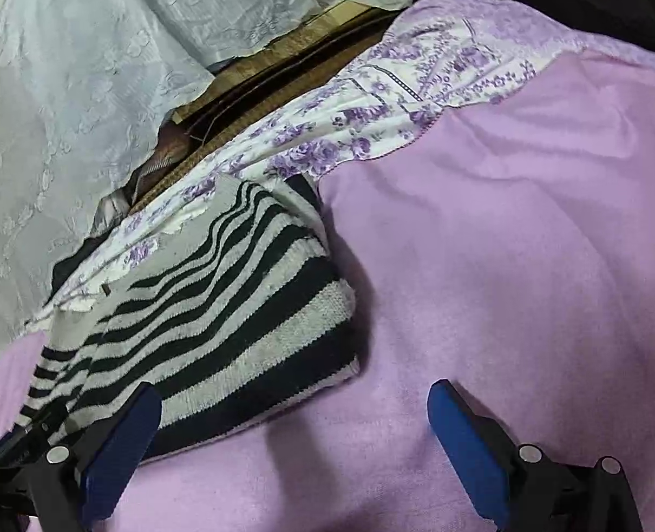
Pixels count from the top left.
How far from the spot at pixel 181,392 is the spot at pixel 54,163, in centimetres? Roughly 63.9 centimetres.
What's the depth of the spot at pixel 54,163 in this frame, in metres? It's about 0.480 metres away.
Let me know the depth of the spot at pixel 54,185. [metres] Its depth is about 0.505 metres.
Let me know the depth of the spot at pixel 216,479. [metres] About 0.117 metres.
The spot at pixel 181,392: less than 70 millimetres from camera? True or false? false
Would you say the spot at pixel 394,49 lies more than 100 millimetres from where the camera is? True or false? true
